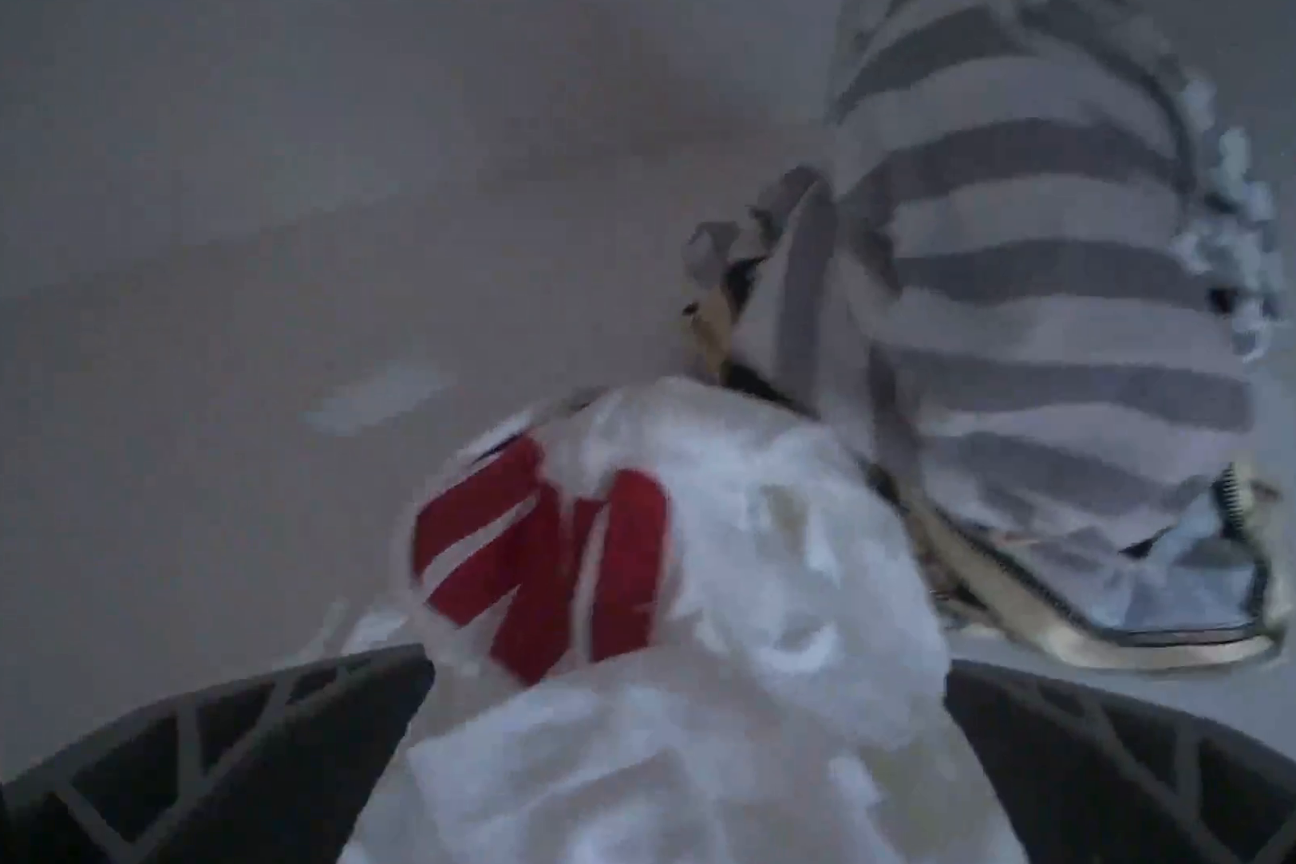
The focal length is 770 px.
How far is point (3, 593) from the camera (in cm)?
23.2
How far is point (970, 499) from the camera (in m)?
0.21
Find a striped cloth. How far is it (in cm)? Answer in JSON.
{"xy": [1023, 292], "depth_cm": 17.9}
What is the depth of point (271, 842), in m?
0.07
